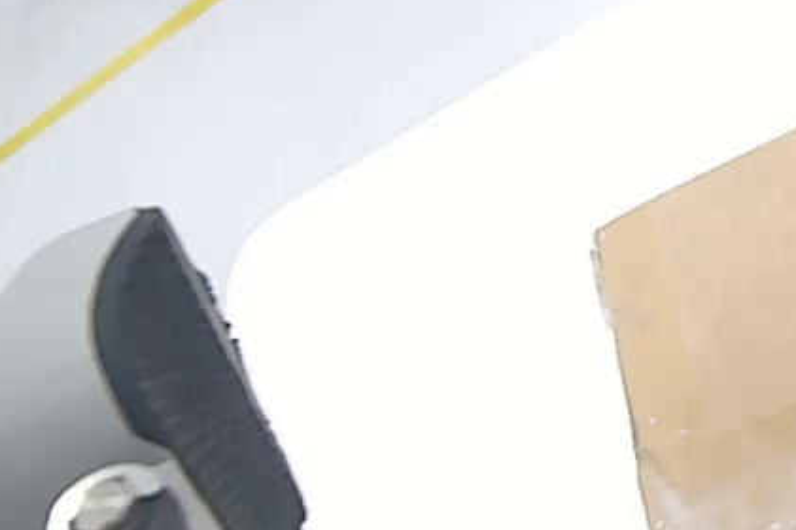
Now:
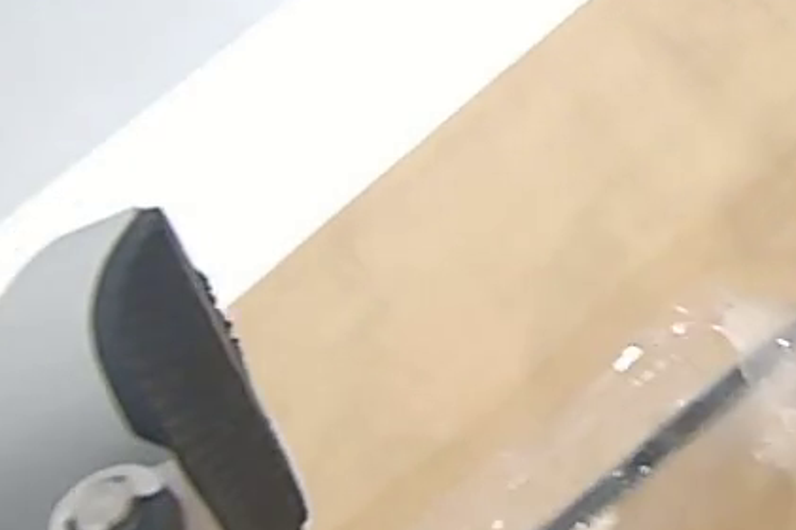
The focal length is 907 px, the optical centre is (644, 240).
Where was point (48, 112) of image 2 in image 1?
[392, 78]
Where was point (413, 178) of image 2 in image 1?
out of view
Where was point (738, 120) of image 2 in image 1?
out of view
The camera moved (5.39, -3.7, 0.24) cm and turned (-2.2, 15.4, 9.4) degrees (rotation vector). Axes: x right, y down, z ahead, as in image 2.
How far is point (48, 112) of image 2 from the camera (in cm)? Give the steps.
Same point in image 1: (392, 78)
Lens distortion: too large to triangulate
Estimated depth ~ 154.3 cm
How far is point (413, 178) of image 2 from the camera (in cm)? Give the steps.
Same point in image 1: out of view, so can't triangulate
Estimated depth ~ 26.8 cm
